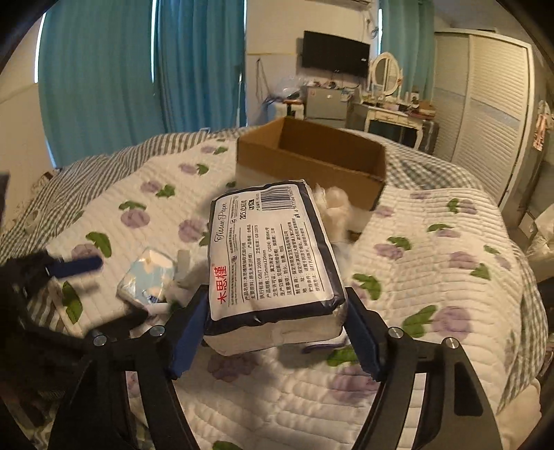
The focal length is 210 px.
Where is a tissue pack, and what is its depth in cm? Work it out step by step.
Pixel: (274, 253)
Opposite edges: (209, 276), (334, 255)
Size in the image = √((334 - 209)² + (276 - 255)²) = 127 px
Actual size ≈ 6.7 cm
Distance from the camera = focal length · actual size / size in the image = 210 · 6.7 / 127 = 11.1 cm
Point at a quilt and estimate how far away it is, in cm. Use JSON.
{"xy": [433, 277], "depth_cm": 20.0}
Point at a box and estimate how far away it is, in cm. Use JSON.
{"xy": [312, 163], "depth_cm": 25.8}
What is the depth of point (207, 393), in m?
0.136
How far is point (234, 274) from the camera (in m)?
0.105
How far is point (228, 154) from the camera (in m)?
0.477
